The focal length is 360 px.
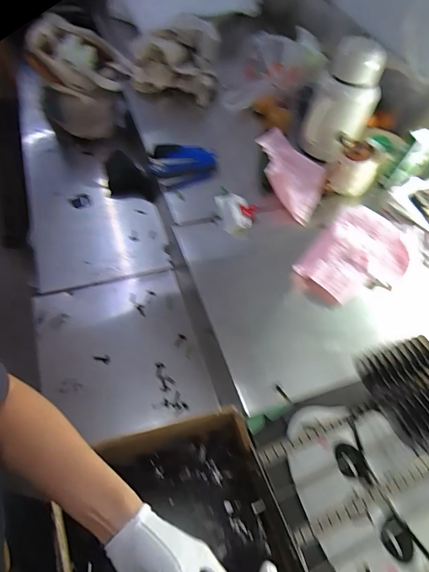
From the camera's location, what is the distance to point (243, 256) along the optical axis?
0.82m

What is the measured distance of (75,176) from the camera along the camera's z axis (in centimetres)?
103.5

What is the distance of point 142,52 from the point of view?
3.214 feet

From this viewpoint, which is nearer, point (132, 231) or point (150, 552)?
point (150, 552)

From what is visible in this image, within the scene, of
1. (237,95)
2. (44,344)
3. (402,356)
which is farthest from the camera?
(237,95)

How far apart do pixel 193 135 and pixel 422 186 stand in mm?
635

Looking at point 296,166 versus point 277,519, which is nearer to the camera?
point 277,519

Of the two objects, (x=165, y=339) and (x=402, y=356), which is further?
(x=165, y=339)

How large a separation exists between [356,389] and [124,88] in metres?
0.93

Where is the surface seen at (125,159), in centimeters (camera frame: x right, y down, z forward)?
(-24.3, -34.4, 98.8)

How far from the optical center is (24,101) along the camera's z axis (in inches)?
44.43

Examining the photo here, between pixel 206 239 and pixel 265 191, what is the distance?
0.610 ft

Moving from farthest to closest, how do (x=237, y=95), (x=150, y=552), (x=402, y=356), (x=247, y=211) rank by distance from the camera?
(x=237, y=95), (x=247, y=211), (x=402, y=356), (x=150, y=552)

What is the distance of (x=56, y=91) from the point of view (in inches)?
38.24

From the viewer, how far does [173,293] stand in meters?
0.79

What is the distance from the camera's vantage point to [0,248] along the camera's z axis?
158.8 centimetres

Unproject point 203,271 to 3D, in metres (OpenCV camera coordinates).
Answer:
(-0.025, -0.035, 0.858)

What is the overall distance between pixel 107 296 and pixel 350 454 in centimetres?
53.5

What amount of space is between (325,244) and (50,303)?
1.868 feet

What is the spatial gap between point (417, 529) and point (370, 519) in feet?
0.18

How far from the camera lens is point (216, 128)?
1.04 metres

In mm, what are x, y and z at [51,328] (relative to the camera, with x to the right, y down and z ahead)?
(-322, 85, 717)

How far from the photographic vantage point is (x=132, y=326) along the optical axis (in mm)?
740
